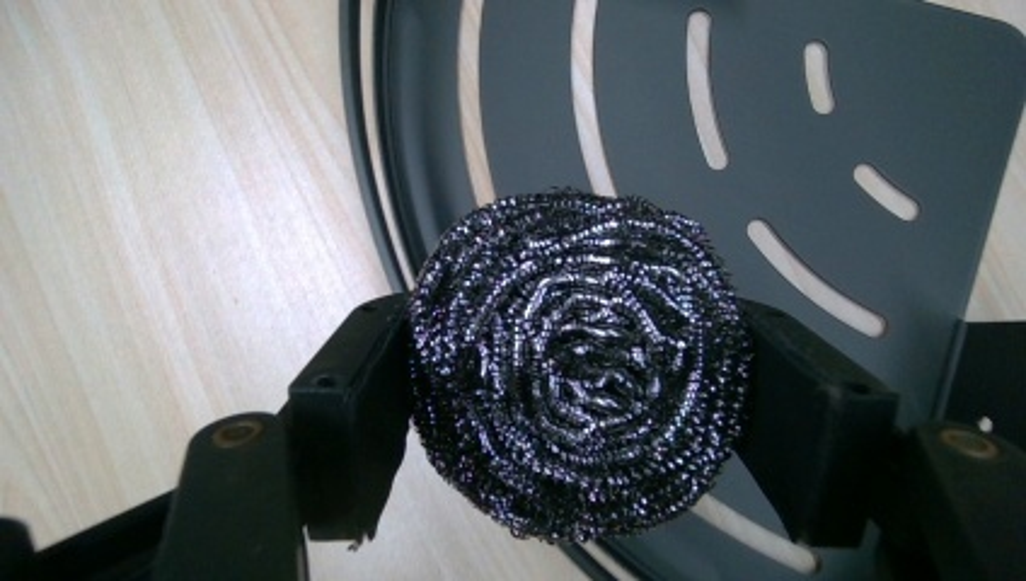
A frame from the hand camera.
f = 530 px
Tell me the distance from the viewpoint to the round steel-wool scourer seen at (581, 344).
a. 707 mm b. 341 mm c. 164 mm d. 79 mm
d
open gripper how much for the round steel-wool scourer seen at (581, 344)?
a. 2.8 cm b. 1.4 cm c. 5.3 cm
c
